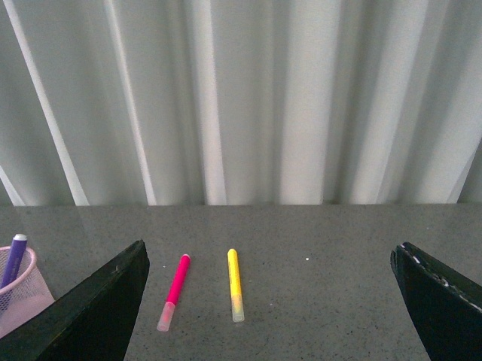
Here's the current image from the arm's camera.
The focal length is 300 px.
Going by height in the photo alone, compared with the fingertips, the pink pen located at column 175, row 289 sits lower.
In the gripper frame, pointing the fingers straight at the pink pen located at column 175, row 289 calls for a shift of 11 centimeters to the left and 28 centimeters down.
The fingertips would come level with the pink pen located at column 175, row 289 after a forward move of 23 centimeters.
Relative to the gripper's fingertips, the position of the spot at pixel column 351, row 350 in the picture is lower.
